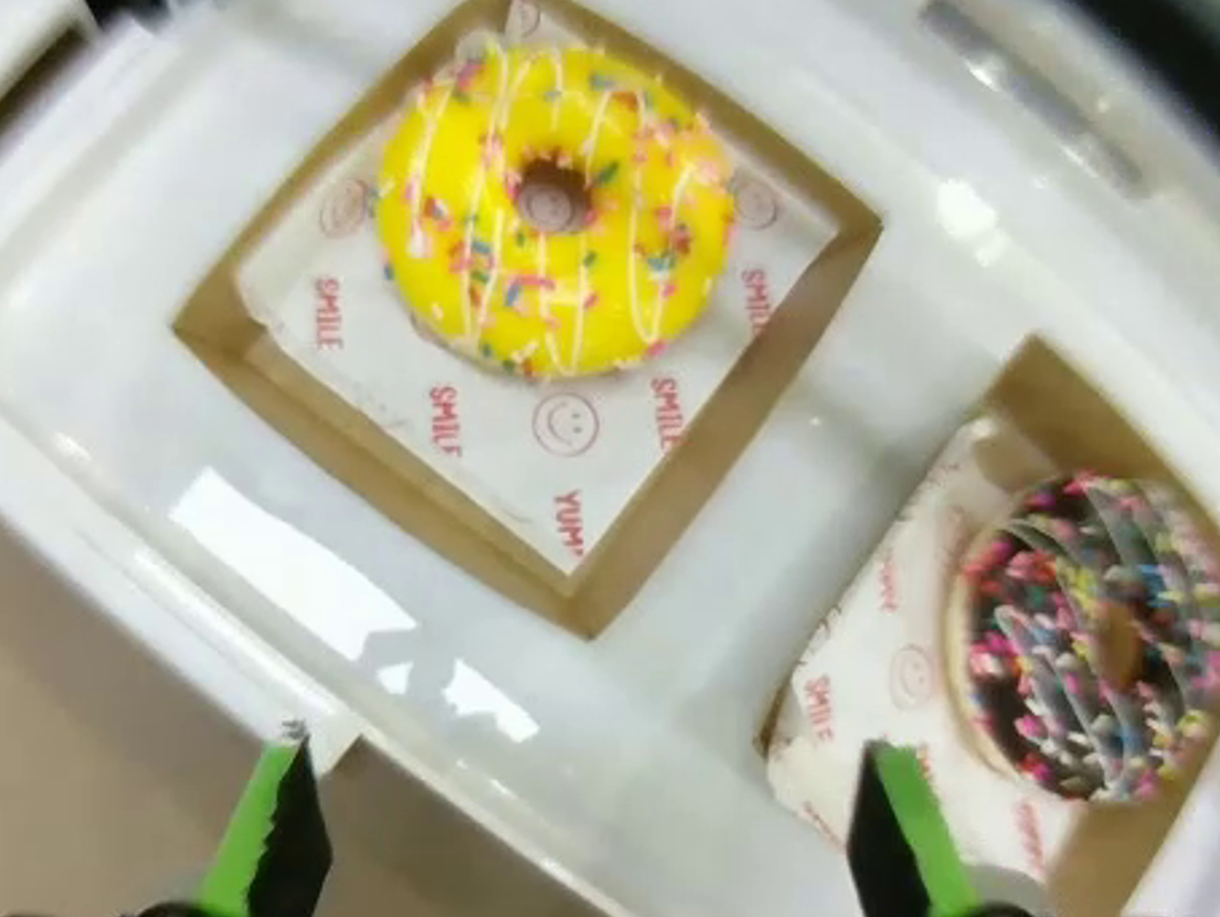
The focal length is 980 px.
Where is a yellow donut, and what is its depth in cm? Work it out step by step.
Position in the image: (584, 297)
Opposite edges: (381, 192), (728, 231)
Apparent span = √((728 - 381)² + (231 - 192)²) = 349 px
Real span ≈ 8.9 cm
Depth = focal length × real span / apparent span = 980 × 8.9 / 349 = 25.0 cm
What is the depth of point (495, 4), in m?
0.248
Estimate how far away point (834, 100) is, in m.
0.288
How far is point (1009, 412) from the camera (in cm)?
26.5
